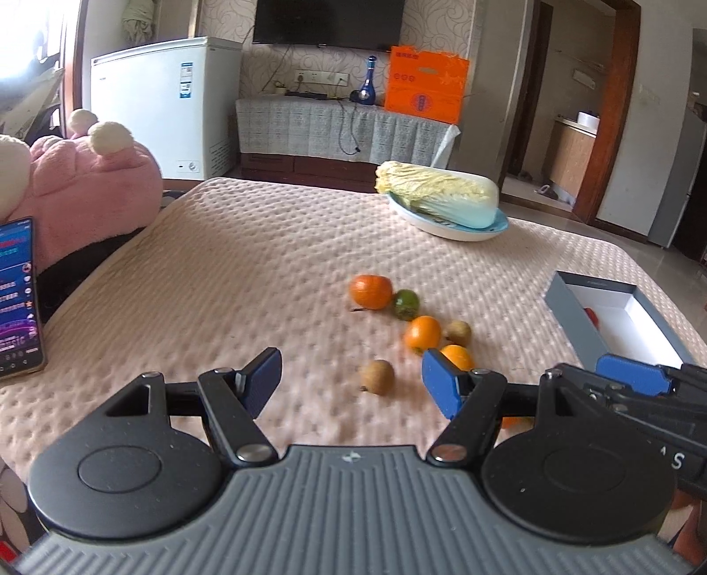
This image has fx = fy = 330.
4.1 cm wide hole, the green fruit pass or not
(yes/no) yes
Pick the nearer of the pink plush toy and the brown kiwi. the brown kiwi
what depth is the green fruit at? roughly 29.8 cm
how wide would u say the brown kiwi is roughly 2.5 cm
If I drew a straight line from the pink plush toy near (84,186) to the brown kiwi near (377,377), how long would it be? roughly 36.2 cm
